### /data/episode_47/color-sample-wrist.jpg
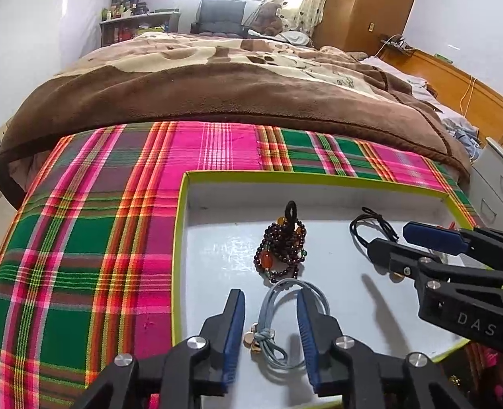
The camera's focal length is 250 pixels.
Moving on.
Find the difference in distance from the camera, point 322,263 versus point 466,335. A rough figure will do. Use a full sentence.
How much farther point 322,263 is than point 466,335 from the camera: 100 millimetres.

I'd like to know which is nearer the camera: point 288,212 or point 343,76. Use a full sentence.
In the depth comparison of point 288,212 and point 343,76, the closer one is point 288,212.

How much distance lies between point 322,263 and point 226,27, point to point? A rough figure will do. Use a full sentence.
Point 322,263 and point 226,27 sit about 2592 millimetres from each other.

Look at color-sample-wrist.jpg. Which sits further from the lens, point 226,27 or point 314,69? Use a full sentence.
Depth comparison of point 314,69 and point 226,27: the farther is point 226,27.

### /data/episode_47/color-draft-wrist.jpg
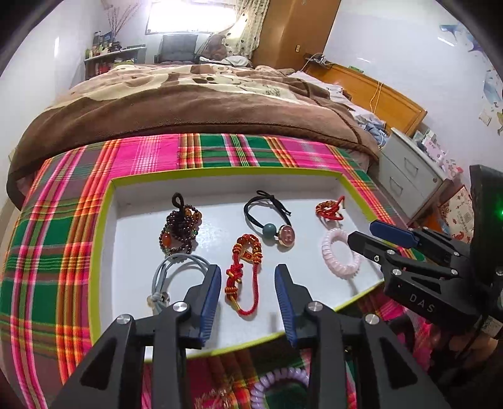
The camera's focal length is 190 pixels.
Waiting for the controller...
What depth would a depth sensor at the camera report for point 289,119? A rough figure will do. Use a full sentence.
Judging by eye, point 289,119 is 637 millimetres from the camera.

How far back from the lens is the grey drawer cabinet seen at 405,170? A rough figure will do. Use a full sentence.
The grey drawer cabinet seen at 405,170 sits 724 millimetres from the camera.

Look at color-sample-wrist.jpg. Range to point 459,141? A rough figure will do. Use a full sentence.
The distance from the camera to point 459,141 comes out to 792 millimetres.

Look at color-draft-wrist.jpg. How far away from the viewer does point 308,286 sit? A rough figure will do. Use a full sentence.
The camera is separated from point 308,286 by 158 millimetres.

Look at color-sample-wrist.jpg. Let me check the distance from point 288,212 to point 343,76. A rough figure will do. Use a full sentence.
The segment joining point 288,212 and point 343,76 has a length of 1073 millimetres.

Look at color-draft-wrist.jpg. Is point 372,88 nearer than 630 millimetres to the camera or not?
No.

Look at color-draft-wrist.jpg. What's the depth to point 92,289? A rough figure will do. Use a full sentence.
Point 92,289 sits 86 millimetres from the camera.

